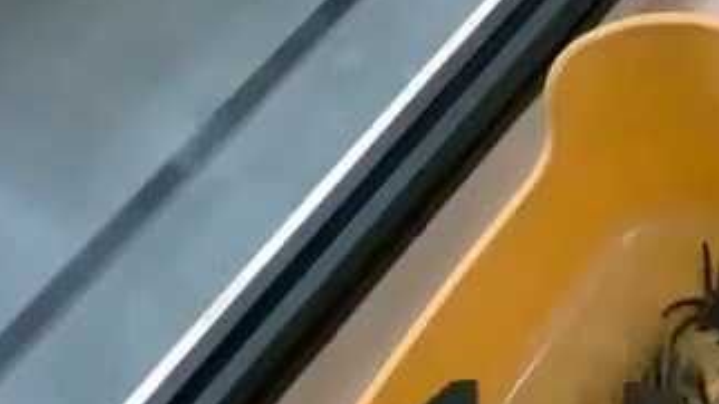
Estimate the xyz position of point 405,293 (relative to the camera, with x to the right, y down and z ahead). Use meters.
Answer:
(0.013, 0.026, 0.203)

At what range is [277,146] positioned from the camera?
1.461m

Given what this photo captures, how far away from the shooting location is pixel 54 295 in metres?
1.505

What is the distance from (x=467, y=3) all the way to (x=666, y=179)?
4.404 ft

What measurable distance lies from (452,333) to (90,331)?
137.9 cm

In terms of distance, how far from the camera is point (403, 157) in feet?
0.695

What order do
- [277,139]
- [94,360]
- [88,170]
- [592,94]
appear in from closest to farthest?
[592,94] → [94,360] → [277,139] → [88,170]

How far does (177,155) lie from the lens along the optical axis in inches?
61.71

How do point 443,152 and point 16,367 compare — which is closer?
point 443,152

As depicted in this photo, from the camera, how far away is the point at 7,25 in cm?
206.8

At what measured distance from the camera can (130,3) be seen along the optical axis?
190.3 centimetres

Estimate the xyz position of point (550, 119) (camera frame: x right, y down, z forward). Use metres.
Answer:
(0.041, -0.018, 0.155)

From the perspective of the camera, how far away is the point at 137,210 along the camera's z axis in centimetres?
153.2

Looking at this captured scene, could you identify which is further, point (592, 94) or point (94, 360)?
point (94, 360)

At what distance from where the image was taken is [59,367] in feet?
4.614

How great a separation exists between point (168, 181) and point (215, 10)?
17.68 inches

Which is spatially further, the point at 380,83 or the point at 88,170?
the point at 88,170

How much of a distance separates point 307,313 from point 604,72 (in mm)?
99

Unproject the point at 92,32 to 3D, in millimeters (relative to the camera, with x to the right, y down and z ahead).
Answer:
(-620, -395, 1907)

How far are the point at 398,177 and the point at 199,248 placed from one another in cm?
124.8

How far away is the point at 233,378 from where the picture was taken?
194mm

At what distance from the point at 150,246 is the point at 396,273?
4.344ft

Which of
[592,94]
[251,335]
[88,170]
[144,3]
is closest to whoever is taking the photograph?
[592,94]
